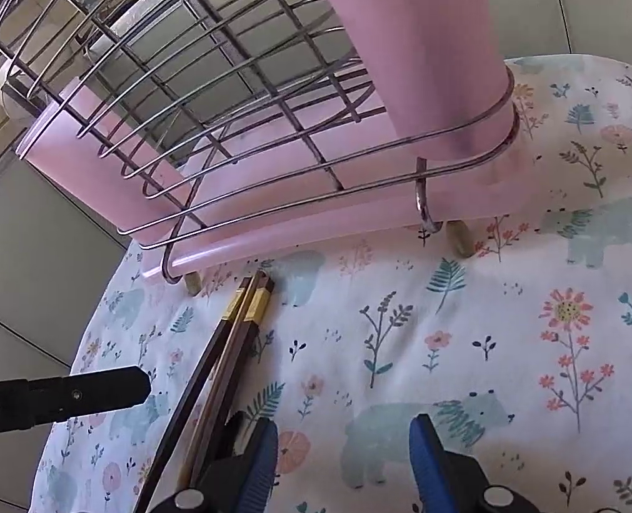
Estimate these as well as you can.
1. How far does the camera sit from point 550,30 (cm)? Reply in plain English.
The photo places point 550,30 at a depth of 62.5 centimetres.
2. Determine the distance from point 343,510 to point 412,506. (Unit: cm) Reply in plain English.
Measured point to point, point 343,510 and point 412,506 are 2.7 centimetres apart.
3. Of point 444,164 and point 343,510, which has the smaller depth? Reply in plain English.
Between point 444,164 and point 343,510, the one that comes first in depth is point 343,510.
4. What distance is point 412,506 from the camera at (cm)? Reply in plain English.
The distance from the camera to point 412,506 is 10.8 centimetres.
5. What's the distance between point 444,164 and point 422,379 (cm)? Reply in plain English.
Taking depth into account, point 444,164 and point 422,379 are 9.0 centimetres apart.
6. Distance of point 53,463 from the lens (cm)? Reply in plain English.
From the lens, point 53,463 is about 22.5 centimetres away.
7. whats closer to the camera point 309,185 or point 422,379
Reply in plain English.
Looking at point 309,185 and point 422,379, what sits nearer the lens is point 422,379.
